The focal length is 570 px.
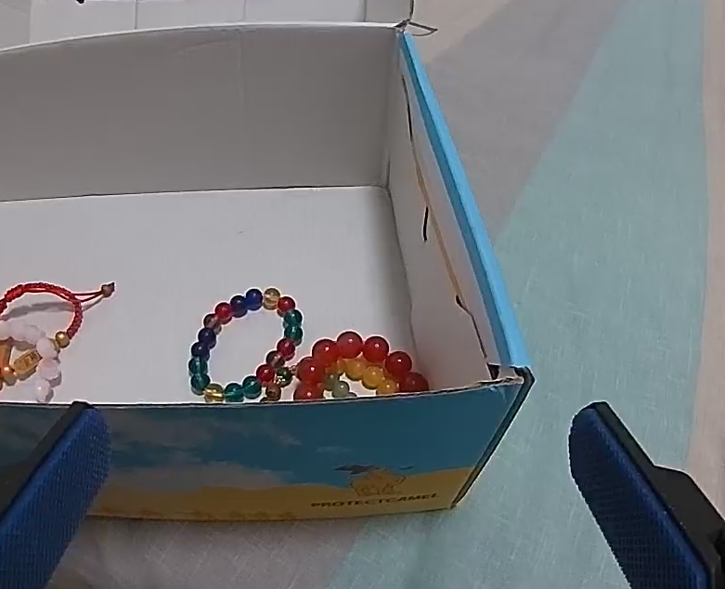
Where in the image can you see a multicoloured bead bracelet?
(247, 342)

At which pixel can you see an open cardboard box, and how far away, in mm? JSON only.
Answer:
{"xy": [451, 205], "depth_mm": 216}

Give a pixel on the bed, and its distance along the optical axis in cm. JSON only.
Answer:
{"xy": [702, 252], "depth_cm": 36.9}

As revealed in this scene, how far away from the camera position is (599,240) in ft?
1.211

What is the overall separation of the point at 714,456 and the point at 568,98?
388 millimetres

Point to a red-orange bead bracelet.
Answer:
(358, 368)

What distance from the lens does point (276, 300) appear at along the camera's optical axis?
0.316m

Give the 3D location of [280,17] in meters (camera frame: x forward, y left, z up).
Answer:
(0.499, 0.078, 0.265)

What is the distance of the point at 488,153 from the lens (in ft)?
1.427

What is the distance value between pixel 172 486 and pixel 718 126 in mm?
618

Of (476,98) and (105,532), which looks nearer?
(105,532)

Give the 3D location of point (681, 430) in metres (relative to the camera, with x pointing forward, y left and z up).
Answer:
(0.272, -0.174, -0.077)

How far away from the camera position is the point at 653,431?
273mm

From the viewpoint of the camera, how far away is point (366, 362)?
29.1cm

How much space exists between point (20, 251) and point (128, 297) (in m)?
0.097

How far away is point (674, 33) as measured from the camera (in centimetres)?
70.0

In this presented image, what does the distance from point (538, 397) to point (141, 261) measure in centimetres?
24.5

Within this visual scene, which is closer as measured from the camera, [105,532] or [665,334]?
[105,532]

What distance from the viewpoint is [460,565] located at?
0.760ft

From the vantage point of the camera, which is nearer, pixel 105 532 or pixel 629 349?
pixel 105 532

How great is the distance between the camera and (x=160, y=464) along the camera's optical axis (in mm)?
183
